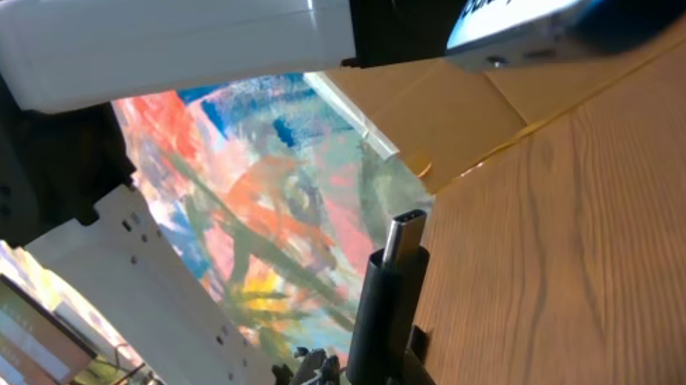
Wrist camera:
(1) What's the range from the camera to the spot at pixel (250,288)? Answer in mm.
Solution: 1289 mm from the camera.
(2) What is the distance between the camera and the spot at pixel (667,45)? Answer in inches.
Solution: Looks like 24.6 in.
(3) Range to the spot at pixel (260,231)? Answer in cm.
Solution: The depth is 113.4 cm.
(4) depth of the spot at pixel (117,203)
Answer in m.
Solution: 0.297 m or so.
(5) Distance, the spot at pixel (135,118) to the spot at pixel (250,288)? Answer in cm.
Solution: About 54.7 cm, straight-line.
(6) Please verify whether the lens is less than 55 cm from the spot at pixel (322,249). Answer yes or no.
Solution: No.
